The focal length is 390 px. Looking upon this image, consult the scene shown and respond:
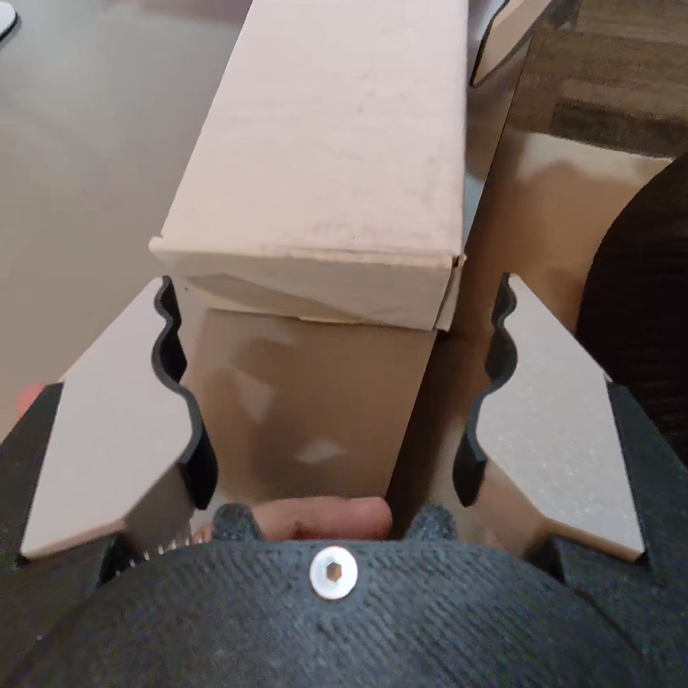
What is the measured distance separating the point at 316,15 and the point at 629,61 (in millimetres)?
1556

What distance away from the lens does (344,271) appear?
129 mm

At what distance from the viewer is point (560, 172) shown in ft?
0.68

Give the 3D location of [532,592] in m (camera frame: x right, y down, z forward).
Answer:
(0.023, 0.030, 0.052)

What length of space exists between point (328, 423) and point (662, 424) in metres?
0.12

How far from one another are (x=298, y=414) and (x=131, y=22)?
325mm

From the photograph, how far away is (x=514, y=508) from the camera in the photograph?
0.07 metres

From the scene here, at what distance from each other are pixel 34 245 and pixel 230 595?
233 mm

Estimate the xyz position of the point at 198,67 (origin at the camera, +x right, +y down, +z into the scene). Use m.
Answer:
(-0.098, -0.188, 0.247)

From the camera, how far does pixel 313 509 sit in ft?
0.43

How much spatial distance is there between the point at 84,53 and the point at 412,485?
1.174ft

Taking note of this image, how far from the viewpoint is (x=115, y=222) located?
0.677 ft

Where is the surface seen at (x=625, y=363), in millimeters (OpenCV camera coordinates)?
(110, 7, 155)

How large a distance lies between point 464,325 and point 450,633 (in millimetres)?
141

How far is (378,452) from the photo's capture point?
156mm

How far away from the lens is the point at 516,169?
20.3 centimetres

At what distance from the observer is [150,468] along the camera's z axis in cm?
6.9

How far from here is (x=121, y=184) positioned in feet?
0.71
